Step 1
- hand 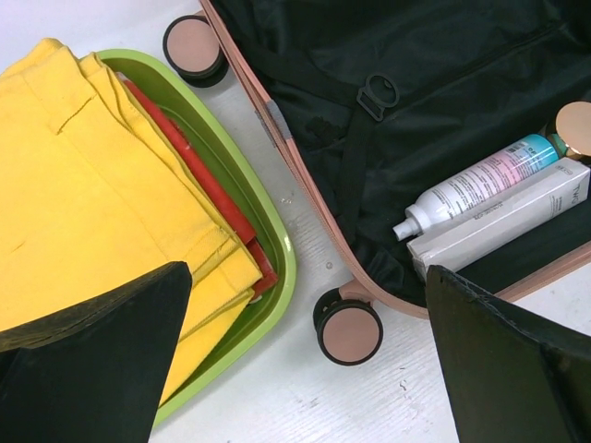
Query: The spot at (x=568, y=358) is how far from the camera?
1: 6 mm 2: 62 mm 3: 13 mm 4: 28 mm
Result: 2
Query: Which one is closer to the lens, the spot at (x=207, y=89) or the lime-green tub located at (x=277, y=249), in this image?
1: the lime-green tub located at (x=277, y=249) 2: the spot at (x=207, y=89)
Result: 1
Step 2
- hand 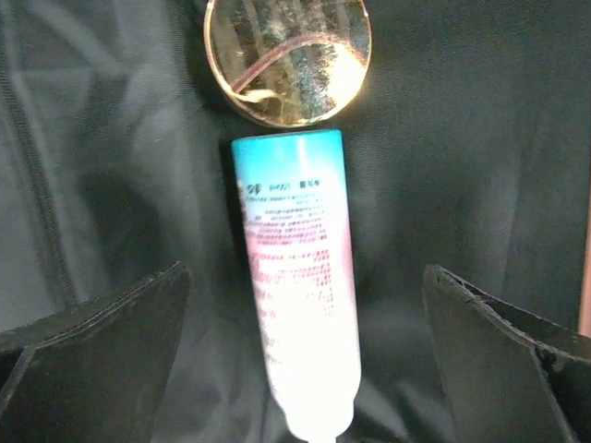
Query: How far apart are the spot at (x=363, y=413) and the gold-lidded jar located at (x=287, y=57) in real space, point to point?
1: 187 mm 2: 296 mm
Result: 1
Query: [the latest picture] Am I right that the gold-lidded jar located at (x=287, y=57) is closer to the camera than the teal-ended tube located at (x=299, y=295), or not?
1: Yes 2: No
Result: 1
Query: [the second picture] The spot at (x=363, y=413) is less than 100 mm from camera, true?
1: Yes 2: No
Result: 2
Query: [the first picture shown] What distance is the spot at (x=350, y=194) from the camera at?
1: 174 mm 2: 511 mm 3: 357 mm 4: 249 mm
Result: 3
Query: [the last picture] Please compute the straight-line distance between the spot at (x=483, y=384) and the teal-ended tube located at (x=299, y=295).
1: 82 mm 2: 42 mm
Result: 1
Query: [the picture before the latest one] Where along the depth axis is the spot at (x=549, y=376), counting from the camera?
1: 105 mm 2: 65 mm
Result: 2
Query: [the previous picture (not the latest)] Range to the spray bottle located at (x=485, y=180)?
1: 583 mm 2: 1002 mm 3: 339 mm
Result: 3
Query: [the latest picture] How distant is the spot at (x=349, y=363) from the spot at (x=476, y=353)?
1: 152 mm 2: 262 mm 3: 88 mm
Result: 3
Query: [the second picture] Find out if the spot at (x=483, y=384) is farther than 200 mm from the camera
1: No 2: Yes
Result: 1
